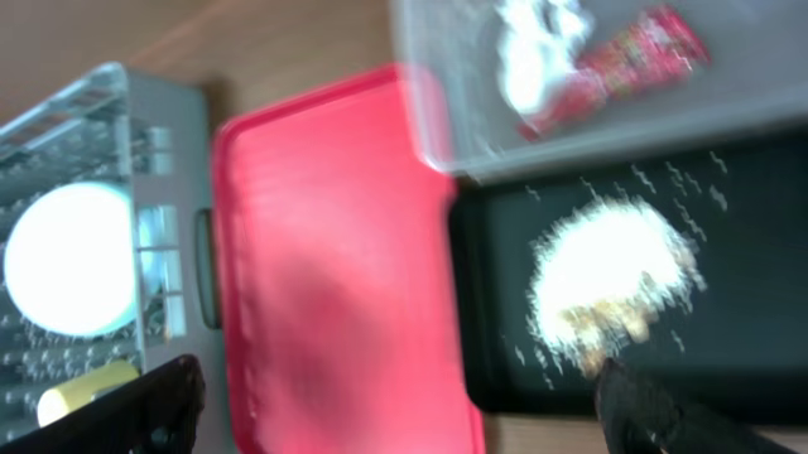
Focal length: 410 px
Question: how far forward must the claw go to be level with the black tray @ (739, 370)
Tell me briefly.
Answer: Still 5.6 inches.

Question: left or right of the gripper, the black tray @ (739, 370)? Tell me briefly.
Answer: Looks like right.

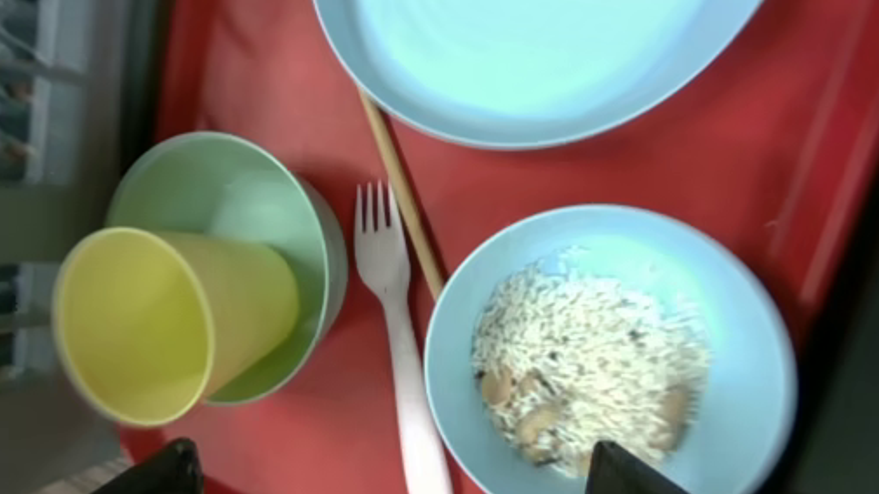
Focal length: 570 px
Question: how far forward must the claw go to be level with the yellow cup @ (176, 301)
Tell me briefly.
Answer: Still 5.7 inches.

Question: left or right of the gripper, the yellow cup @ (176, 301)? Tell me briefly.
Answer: Looks like left.

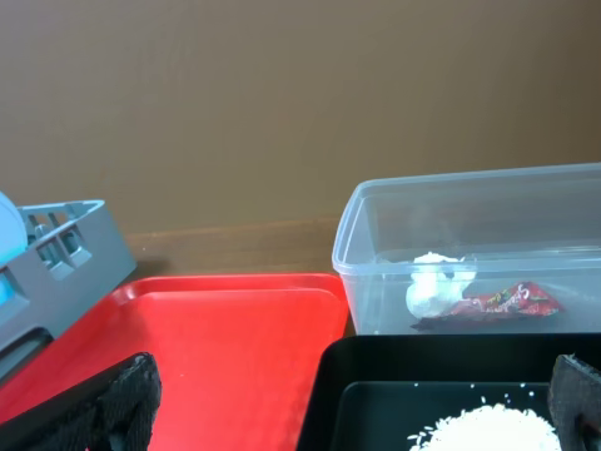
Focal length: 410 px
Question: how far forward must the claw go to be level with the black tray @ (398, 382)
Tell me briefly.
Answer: Still 6.6 inches.

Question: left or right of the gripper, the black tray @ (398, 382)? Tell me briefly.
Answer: Looks like right.

